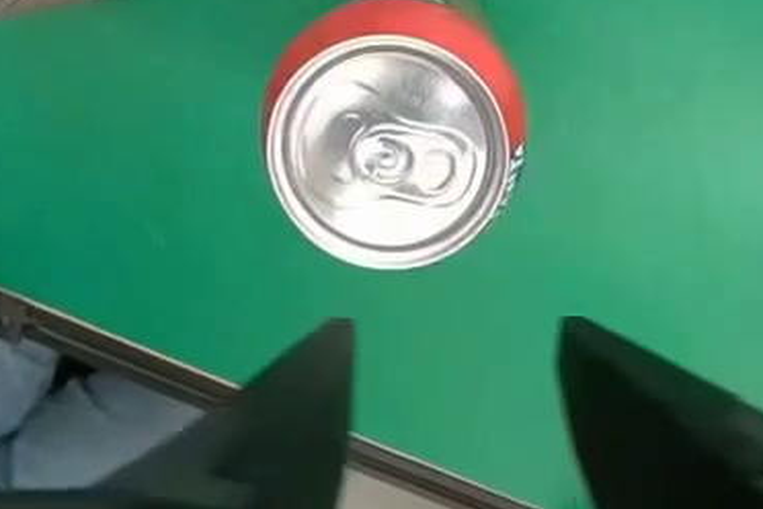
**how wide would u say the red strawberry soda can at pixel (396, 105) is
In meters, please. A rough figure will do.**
approximately 0.06 meters

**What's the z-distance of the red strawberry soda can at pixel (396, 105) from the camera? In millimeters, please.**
approximately 145 millimeters

